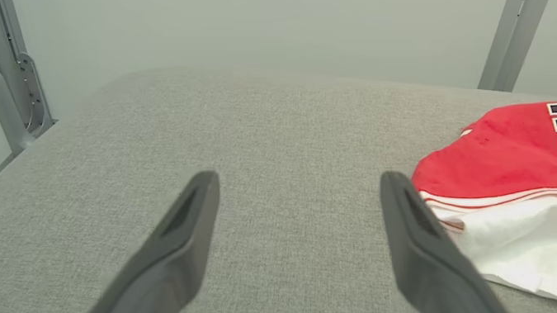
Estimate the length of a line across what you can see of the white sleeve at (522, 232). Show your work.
True span ≈ 6.1 cm
Edge pixels: (506, 284), (535, 194)
Span in the image = √((535 - 506)² + (284 - 194)²) = 95 px
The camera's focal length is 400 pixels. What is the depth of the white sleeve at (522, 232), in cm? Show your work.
Distance = focal length × true span / span in the image = 400 × 6.1 / 95 = 25.7 cm
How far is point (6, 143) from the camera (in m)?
0.794
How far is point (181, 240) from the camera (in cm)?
8.0
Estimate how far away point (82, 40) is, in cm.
83.9
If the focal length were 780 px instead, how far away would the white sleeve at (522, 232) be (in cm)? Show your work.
Distance = focal length × true span / span in the image = 780 × 6.1 / 95 = 50.1 cm
